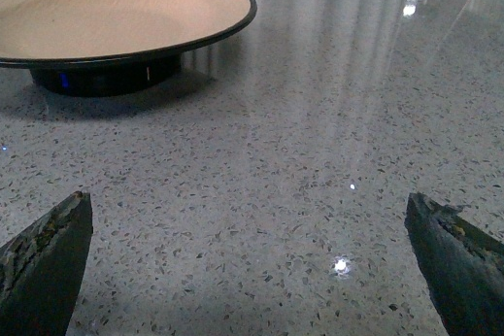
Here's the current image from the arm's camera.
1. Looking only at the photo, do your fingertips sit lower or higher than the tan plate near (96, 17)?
lower
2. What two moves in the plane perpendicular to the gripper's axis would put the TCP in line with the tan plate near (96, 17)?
left: 0.109 m, then down: 0.024 m
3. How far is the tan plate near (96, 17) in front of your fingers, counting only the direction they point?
0.261 m
